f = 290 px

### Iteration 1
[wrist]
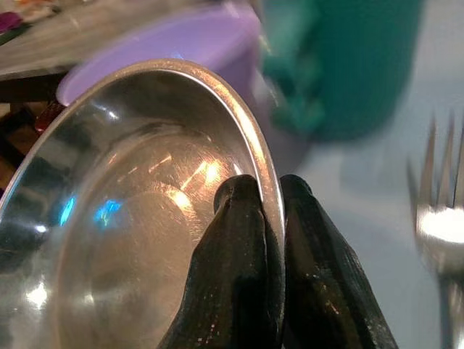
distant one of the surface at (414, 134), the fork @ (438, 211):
surface at (414, 134)

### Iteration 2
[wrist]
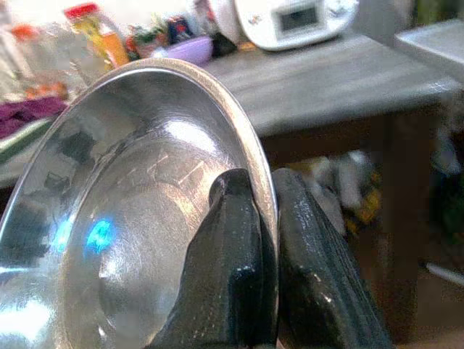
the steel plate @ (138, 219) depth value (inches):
5.9
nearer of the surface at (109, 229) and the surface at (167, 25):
surface at (109, 229)

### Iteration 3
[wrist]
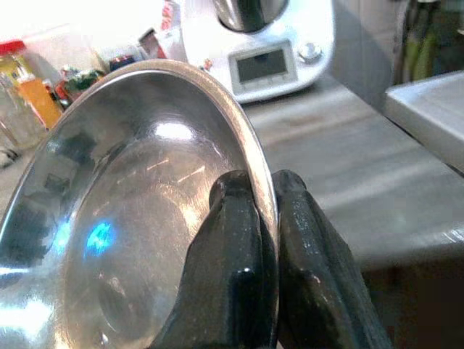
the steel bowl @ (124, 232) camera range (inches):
6.0
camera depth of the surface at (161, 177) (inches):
5.8
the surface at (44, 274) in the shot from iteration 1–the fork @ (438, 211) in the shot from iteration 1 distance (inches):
7.6
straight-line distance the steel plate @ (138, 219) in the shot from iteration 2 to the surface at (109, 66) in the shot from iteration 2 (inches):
38.7
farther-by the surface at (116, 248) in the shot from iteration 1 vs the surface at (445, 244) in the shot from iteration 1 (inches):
1.6
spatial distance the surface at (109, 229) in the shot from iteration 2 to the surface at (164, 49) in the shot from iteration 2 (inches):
34.5
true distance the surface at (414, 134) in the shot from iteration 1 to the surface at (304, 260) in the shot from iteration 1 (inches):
4.9
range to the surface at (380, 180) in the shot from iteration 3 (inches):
10.9
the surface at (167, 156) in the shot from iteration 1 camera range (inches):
5.8
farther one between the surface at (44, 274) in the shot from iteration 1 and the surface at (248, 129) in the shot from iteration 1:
surface at (44, 274) in the shot from iteration 1
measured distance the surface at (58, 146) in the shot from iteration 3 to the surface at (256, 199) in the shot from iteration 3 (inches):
5.3
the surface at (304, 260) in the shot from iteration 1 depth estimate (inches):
2.4
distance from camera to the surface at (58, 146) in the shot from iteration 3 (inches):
6.4
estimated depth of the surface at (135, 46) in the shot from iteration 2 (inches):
35.1
